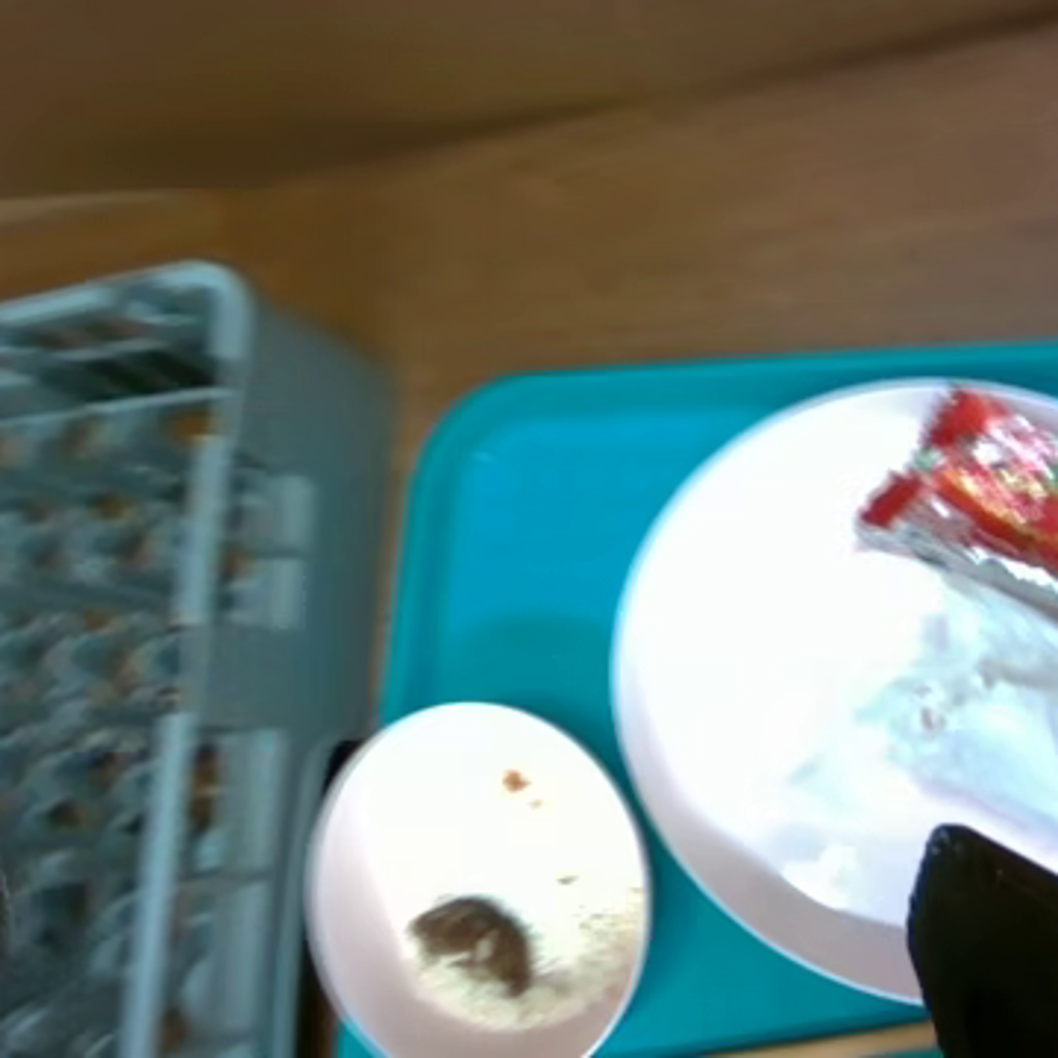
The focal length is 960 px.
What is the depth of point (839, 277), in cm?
34.9
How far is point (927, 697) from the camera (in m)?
0.299
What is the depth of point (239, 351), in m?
0.342
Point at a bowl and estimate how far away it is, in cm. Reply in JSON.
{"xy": [477, 809], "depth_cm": 34.4}
